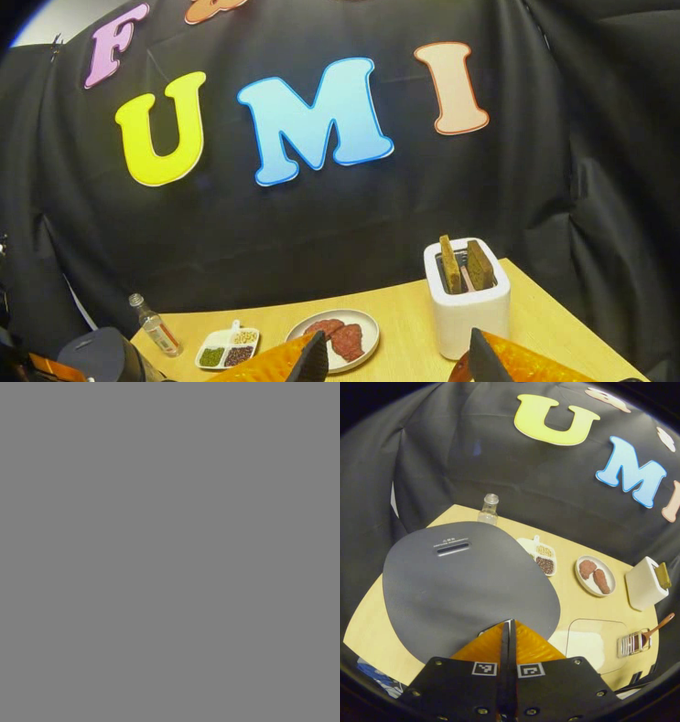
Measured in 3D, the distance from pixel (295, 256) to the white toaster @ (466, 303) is 55 centimeters.
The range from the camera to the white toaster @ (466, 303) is 37 centimeters.
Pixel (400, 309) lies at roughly 64 centimeters from the camera.
